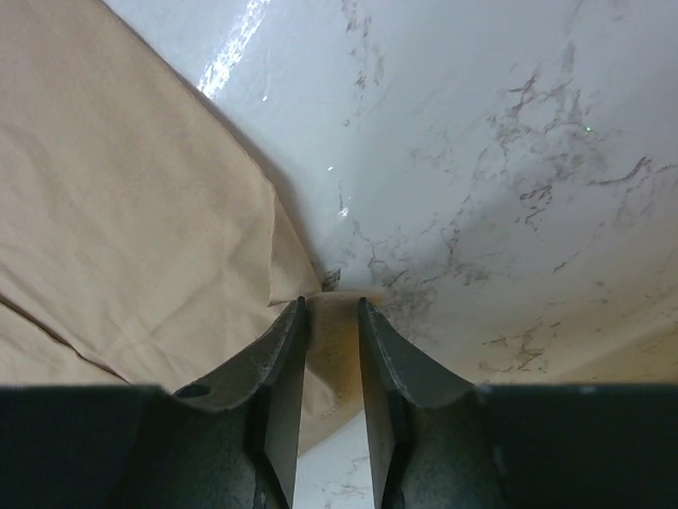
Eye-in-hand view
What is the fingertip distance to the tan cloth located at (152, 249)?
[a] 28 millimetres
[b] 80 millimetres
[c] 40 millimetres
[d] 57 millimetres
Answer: [b] 80 millimetres
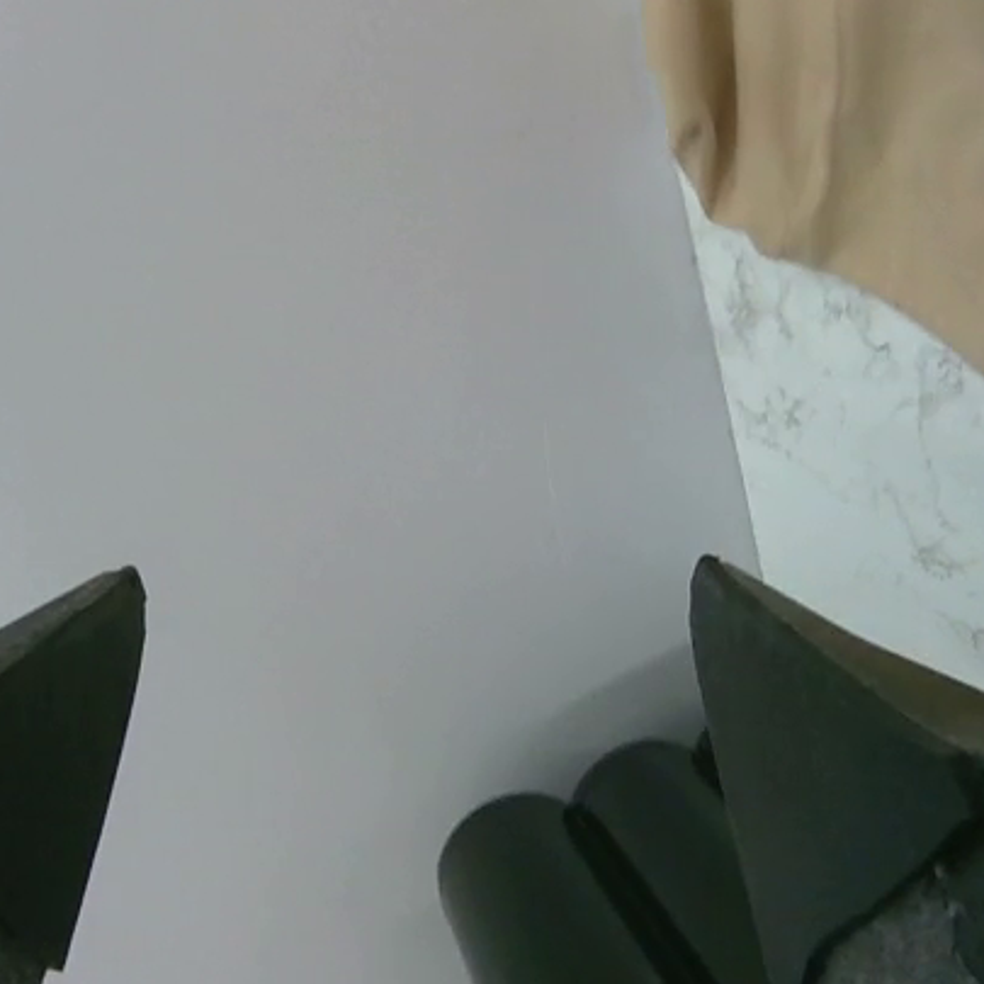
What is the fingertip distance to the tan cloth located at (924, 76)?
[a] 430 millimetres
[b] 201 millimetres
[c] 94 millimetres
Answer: [b] 201 millimetres
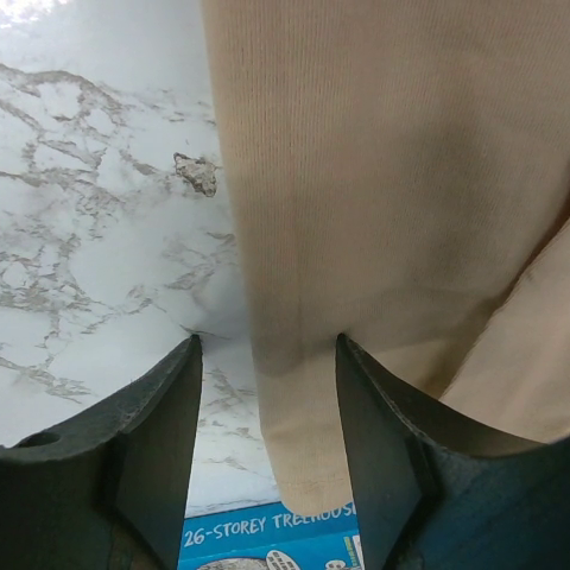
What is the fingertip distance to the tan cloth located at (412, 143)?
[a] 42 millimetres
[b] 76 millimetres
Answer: [b] 76 millimetres
